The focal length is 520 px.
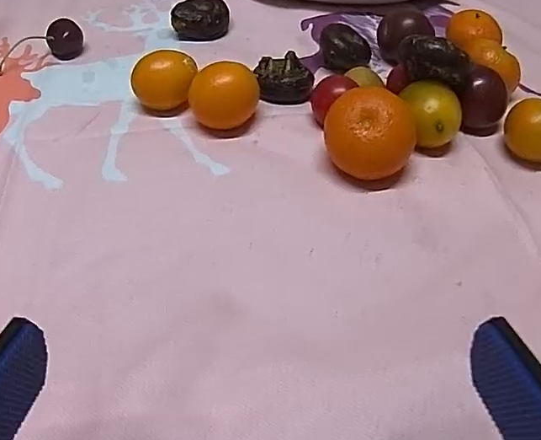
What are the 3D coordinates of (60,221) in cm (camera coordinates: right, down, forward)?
(-9.9, 0.2, 23.1)

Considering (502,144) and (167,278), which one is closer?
(167,278)

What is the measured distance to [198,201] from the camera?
244 mm

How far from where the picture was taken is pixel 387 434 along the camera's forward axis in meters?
0.158

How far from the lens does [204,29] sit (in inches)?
14.10

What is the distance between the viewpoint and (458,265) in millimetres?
214

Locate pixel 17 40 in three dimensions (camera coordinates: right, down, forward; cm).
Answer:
(-20.2, -14.0, 36.0)

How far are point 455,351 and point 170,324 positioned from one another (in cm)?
10.8

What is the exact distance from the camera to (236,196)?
24.7 centimetres

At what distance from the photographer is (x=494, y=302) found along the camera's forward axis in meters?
0.196

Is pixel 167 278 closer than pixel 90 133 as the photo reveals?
Yes

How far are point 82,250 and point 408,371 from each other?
0.145 metres

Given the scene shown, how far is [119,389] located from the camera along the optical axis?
0.559 ft

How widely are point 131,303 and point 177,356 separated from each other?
33mm

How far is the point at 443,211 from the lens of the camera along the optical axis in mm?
240

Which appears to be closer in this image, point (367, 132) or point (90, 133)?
point (367, 132)

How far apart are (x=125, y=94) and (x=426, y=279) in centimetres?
21.1

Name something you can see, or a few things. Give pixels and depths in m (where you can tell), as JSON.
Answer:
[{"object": "bench", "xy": [180, 342], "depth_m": 0.187}, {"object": "yellow-green fruit", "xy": [432, 112], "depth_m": 0.254}, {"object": "large orange", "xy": [371, 133], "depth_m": 0.236}, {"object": "fruits", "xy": [399, 81]}, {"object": "single cherry", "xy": [64, 39], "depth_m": 0.333}, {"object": "smaller orange", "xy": [539, 131], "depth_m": 0.254}]
